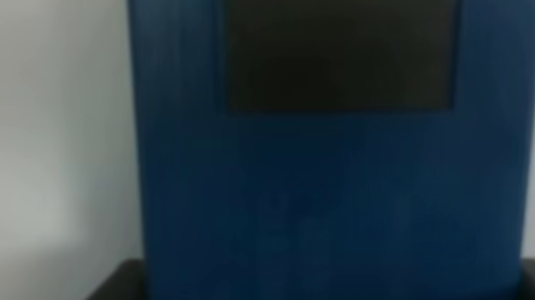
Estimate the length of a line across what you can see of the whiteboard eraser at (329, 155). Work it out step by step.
Real size ~ 5.2 cm
Opposite edges: (139, 155), (530, 155)
Size in pixels = 530 - 139 = 391 px
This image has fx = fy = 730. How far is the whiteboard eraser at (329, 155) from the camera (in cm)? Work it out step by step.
Depth = focal length * real size / size in pixels = 730 * 5.2 / 391 = 9.7 cm
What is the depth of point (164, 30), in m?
0.093
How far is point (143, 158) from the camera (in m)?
0.097
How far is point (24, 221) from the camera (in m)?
0.130
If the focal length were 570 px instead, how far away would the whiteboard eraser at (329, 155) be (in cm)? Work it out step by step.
Depth = focal length * real size / size in pixels = 570 * 5.2 / 391 = 7.6 cm
